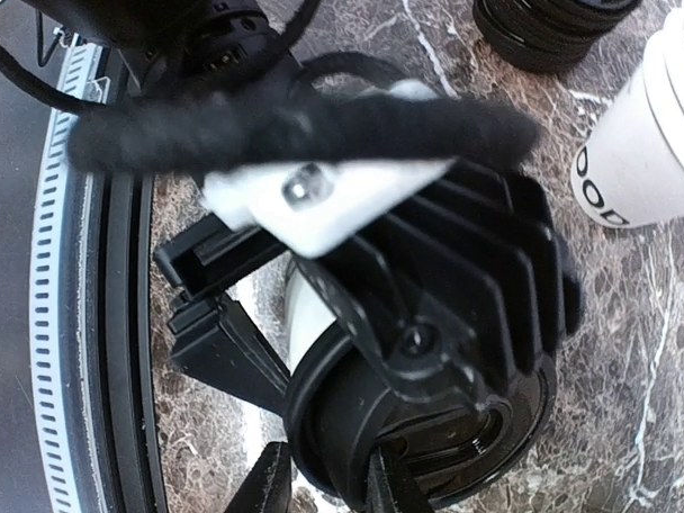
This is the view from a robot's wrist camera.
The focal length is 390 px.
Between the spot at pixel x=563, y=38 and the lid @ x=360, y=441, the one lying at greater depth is the spot at pixel x=563, y=38.
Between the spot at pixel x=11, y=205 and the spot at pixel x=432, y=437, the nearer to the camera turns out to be the spot at pixel x=432, y=437.
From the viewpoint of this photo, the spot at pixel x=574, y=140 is 0.221m away.
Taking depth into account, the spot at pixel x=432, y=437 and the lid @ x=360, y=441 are 0.027m apart.
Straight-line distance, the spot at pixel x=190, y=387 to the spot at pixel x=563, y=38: 0.309m.
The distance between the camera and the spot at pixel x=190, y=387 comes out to 0.221m.
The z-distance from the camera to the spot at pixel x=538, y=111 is 0.226m.
